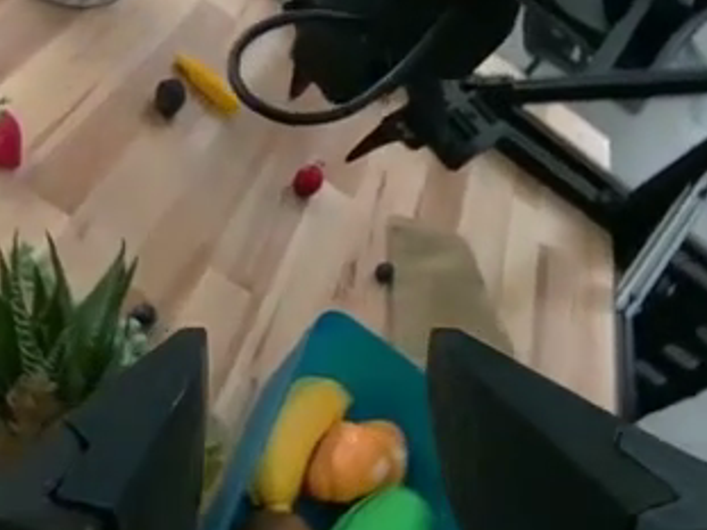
As the crow flies, the surface at (x=339, y=1) to the spiky plant at (x=37, y=333) is 30.8 cm.
The range from the camera to the spiky plant at (x=37, y=333) is 28.2 cm.
From the viewpoint of this photo, the surface at (x=217, y=349) is 45.5 cm away.
The surface at (x=217, y=349) and the surface at (x=476, y=324) sit about 22.7 cm from each other.
From the viewpoint of this photo, the surface at (x=476, y=324) is 59.4 cm away.
Between the surface at (x=339, y=1) and the surface at (x=521, y=276), the one more in the foreground is the surface at (x=339, y=1).
As for the surface at (x=567, y=244) and the surface at (x=658, y=424), the farther away is the surface at (x=658, y=424).
